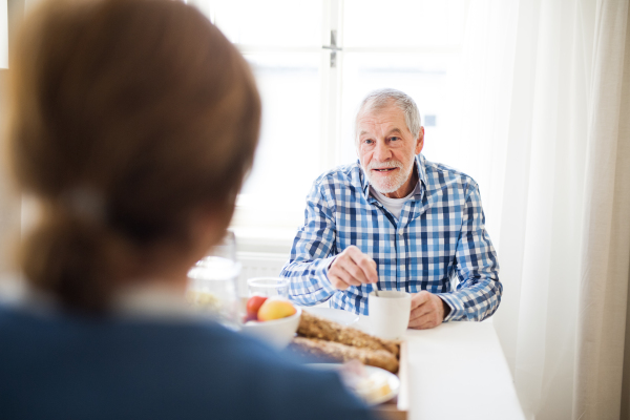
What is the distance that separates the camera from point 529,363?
2.32m

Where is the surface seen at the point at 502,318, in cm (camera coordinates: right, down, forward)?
(83, 48, 239)

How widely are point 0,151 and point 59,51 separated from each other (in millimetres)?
107

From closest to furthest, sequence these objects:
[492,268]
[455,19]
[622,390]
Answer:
[492,268], [622,390], [455,19]

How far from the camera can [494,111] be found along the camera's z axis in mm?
2320

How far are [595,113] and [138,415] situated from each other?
213cm

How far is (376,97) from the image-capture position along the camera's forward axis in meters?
1.87

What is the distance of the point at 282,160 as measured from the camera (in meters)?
2.96

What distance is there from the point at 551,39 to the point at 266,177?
1565 mm

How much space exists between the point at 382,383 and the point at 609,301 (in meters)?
1.61

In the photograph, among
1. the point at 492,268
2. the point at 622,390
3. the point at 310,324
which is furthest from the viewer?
the point at 622,390

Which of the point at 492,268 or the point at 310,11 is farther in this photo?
the point at 310,11

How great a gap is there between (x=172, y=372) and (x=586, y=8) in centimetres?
237

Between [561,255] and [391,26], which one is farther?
[391,26]

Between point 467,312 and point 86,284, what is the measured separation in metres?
1.24

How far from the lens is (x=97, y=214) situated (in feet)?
1.36

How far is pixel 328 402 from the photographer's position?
0.39 meters

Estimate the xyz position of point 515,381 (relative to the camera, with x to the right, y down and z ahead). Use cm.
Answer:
(87, 74, 233)

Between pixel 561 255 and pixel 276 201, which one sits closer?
pixel 561 255

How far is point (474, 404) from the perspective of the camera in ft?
3.05

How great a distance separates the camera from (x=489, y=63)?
2.33 meters

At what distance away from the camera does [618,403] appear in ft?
6.86

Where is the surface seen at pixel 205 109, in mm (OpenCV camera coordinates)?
(-89, -81, 434)
